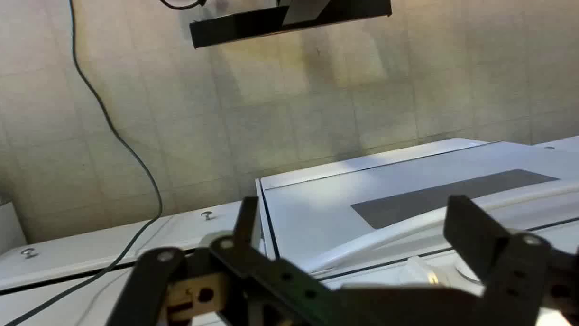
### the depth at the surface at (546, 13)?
126.4 centimeters

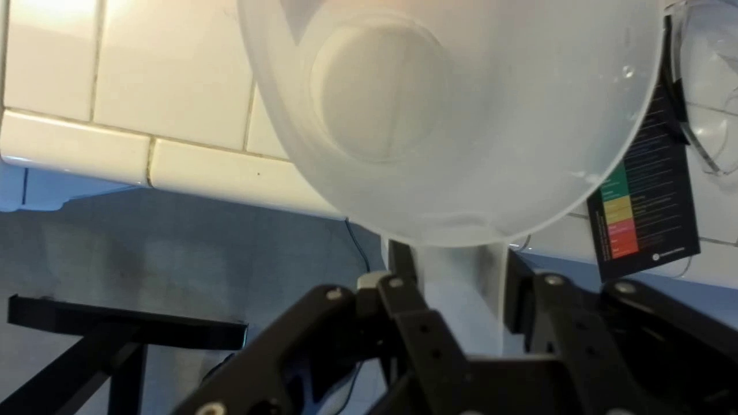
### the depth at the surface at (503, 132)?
20.9 centimeters

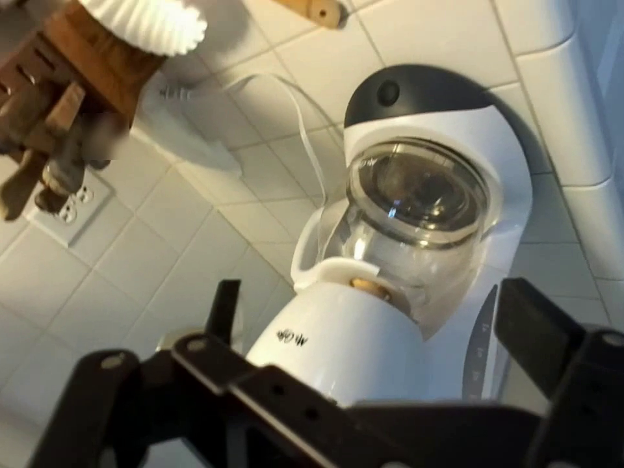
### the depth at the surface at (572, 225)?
53.8 centimeters

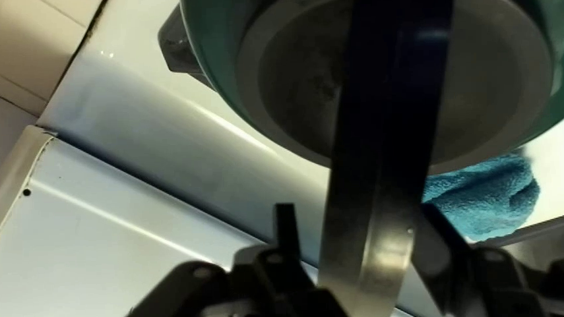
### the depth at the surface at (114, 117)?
40.6 centimeters

